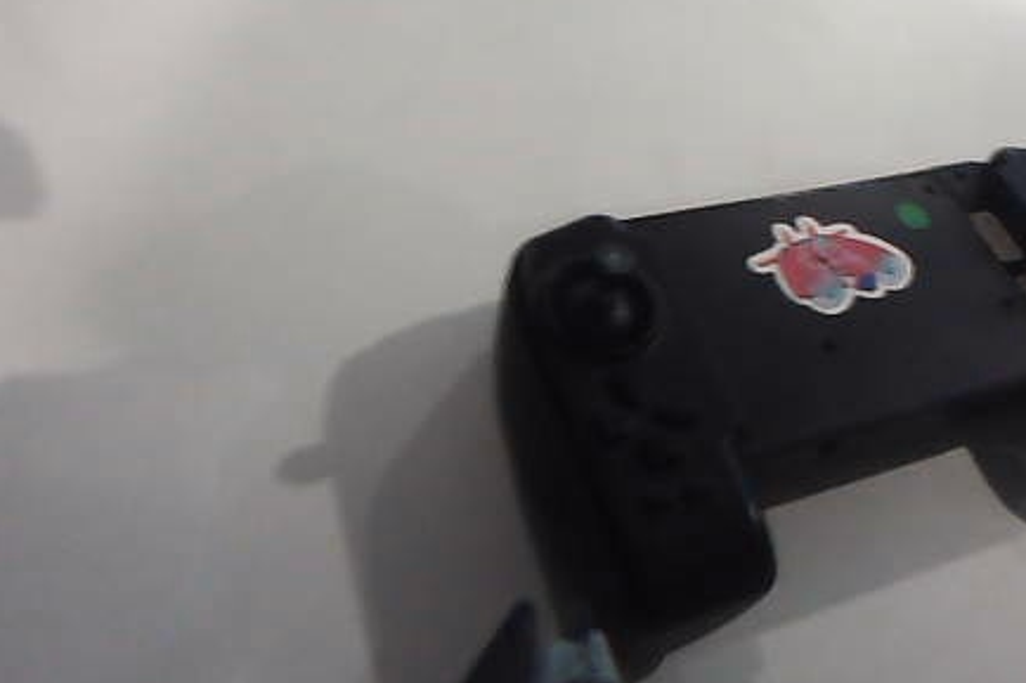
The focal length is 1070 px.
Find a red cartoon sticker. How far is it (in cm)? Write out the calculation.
Pixel: (826, 265)
Edge pixels: (774, 238), (886, 294)
Size in the image = √((886 - 774)² + (294 - 238)²) = 125 px
True size ≈ 3.7 cm
Distance = focal length · true size / size in the image = 1070 · 3.7 / 125 = 31.7 cm
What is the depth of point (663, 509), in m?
0.244
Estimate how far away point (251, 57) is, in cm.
35.4
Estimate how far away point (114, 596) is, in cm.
23.9
